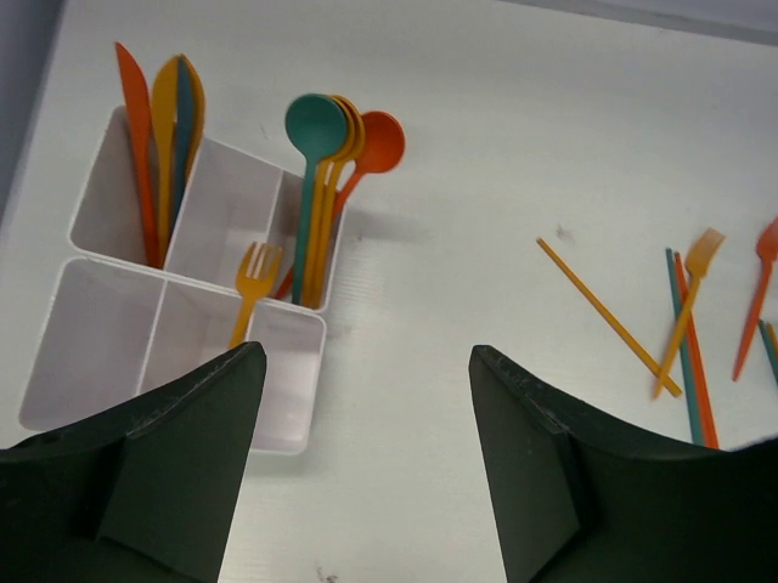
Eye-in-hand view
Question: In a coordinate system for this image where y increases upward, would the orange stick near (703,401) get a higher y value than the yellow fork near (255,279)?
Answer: no

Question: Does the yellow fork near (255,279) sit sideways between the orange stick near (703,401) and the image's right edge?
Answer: no

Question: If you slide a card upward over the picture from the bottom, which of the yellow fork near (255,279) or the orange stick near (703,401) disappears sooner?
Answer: the orange stick

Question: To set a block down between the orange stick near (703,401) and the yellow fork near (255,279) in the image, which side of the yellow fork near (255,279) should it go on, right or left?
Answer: right

